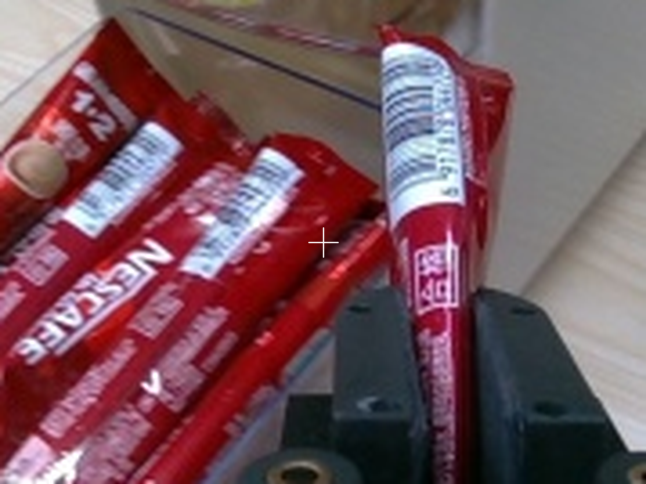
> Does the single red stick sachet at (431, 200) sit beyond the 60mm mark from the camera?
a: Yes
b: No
a
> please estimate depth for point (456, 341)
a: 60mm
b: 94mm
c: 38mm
b
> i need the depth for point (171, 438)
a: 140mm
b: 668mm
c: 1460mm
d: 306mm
a
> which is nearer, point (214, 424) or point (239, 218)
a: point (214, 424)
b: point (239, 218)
a
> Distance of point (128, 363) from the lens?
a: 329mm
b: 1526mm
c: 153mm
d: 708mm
c
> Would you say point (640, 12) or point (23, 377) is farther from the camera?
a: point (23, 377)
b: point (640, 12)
b
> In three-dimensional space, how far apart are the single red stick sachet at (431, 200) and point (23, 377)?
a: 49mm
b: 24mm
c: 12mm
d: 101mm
d
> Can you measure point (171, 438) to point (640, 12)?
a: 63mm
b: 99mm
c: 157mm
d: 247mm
c
